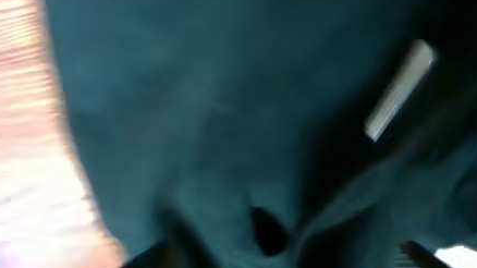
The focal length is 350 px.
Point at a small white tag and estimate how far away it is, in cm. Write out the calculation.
Position in the image: (399, 90)
Edges: (371, 138), (428, 44)
Span in pixels = sqrt((428 - 371)^2 + (138 - 44)^2) = 110 px
Actual span: about 4.4 cm
Distance from the camera = focal length * actual span / span in pixels = 350 * 4.4 / 110 = 14.0 cm
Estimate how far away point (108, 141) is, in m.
0.21
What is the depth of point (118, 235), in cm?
24.6
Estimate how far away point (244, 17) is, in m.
0.15
